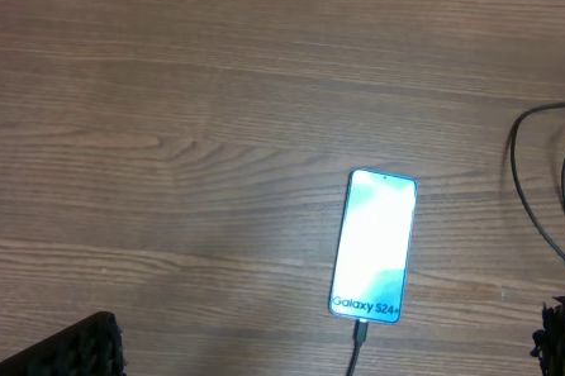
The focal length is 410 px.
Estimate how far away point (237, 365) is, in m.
0.413
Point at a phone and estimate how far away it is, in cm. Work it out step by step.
Position in the image: (373, 246)
Endpoints: (363, 318), (386, 173)
Span in the image = sqrt((386 - 363)^2 + (318 - 173)^2) = 147 px
Actual span: about 15.7 cm
Distance from the camera = focal length * actual span / span in the image = 410 * 15.7 / 147 = 43.8 cm
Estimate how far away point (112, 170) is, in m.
0.435
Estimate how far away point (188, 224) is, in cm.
43.3
